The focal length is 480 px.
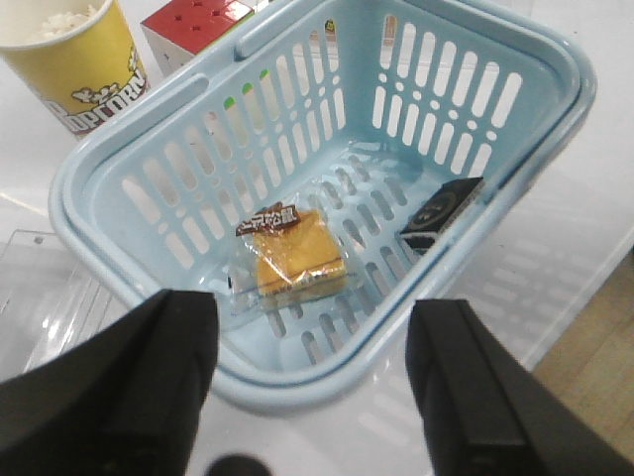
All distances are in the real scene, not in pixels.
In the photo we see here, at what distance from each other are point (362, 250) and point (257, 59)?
0.641 ft

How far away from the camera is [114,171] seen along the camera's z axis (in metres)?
0.320

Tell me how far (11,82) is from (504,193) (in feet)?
2.073

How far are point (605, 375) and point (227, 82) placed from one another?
1.165m

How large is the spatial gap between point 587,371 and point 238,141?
1101 mm

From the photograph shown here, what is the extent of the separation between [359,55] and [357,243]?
6.83 inches

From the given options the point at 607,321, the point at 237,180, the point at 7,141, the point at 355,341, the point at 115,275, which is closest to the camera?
the point at 355,341

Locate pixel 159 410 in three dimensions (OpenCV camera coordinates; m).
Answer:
(-0.025, 0.031, 0.079)

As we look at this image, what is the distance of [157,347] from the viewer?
0.094 metres

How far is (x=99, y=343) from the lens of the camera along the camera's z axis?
0.283 ft

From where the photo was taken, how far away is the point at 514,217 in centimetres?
47.1

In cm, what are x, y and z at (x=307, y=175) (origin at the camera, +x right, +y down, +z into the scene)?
(-1.1, -4.2, 50.2)

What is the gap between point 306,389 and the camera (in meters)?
0.220

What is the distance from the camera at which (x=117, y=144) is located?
31.6cm

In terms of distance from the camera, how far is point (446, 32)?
14.72 inches

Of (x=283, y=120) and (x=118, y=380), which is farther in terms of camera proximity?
(x=283, y=120)

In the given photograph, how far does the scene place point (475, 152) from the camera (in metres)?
0.431

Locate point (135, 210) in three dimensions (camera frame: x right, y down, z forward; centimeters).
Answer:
(-13.1, -0.4, 35.1)

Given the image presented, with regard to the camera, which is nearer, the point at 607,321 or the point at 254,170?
the point at 254,170

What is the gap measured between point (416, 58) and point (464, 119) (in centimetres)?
6.6

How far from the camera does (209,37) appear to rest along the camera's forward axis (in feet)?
1.650

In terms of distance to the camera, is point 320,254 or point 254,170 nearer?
point 320,254

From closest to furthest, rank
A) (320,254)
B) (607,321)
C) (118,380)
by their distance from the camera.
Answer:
1. (118,380)
2. (320,254)
3. (607,321)
